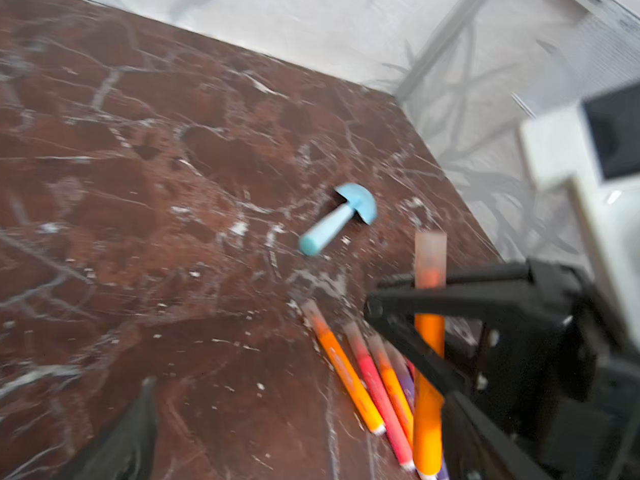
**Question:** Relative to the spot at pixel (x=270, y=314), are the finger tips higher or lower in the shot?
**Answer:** lower

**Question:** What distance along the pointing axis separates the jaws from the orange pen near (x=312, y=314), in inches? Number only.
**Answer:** 8.6

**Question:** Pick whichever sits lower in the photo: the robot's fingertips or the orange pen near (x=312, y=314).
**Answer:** the robot's fingertips

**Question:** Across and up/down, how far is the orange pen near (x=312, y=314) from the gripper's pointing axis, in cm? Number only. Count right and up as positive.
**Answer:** (+1.8, -15.8)

